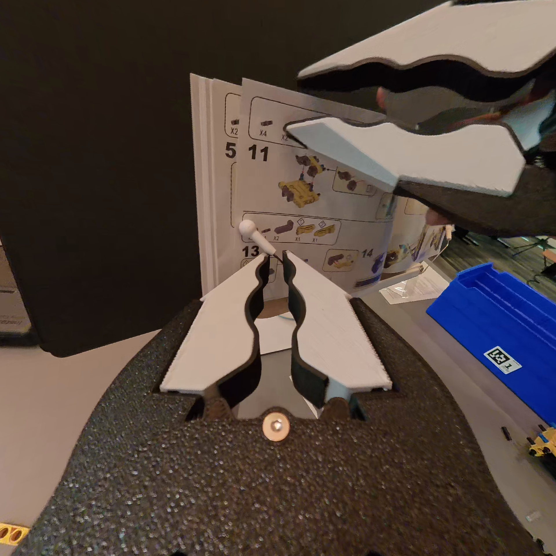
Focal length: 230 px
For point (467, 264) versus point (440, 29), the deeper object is point (467, 264).
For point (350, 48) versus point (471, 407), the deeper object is point (471, 407).
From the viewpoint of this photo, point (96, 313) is 116 mm away.
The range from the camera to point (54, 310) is 105 mm.
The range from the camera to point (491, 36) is 89 mm.
